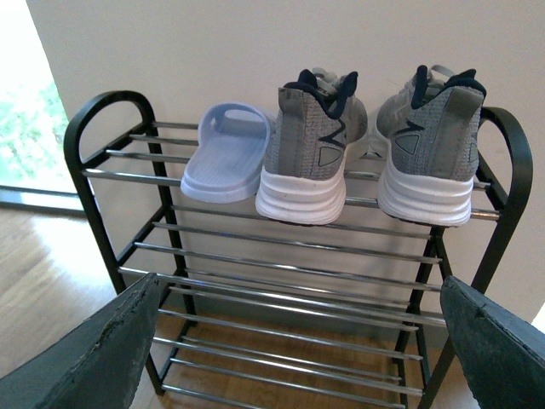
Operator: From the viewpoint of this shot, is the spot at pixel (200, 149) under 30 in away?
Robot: Yes.
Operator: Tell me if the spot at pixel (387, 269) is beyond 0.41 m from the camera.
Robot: Yes.
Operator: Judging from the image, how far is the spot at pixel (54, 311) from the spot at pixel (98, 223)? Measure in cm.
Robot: 70.3 cm.
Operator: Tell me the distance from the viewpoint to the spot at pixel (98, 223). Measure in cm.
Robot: 47.1 cm.
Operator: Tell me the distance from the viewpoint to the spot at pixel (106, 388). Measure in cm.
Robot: 7.2 cm.
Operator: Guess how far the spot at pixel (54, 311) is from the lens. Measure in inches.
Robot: 38.6 in.
